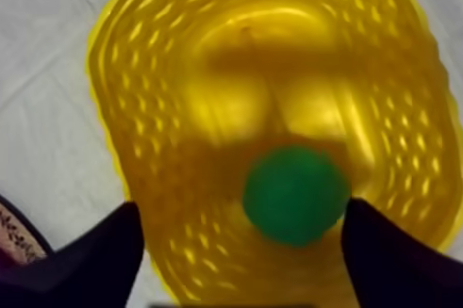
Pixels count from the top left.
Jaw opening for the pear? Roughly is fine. approximately 6 centimetres
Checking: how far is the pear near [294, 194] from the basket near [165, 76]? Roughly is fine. approximately 13 centimetres
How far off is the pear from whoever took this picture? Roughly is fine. approximately 22 centimetres
